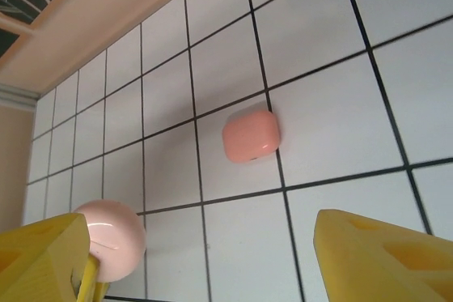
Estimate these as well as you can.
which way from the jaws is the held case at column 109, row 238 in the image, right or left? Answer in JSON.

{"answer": "left"}

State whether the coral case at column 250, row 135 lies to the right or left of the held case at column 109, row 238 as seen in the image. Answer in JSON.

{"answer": "right"}

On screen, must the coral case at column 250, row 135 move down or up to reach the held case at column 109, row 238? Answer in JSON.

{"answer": "down"}

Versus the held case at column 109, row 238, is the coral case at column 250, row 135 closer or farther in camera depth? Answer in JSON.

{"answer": "farther"}

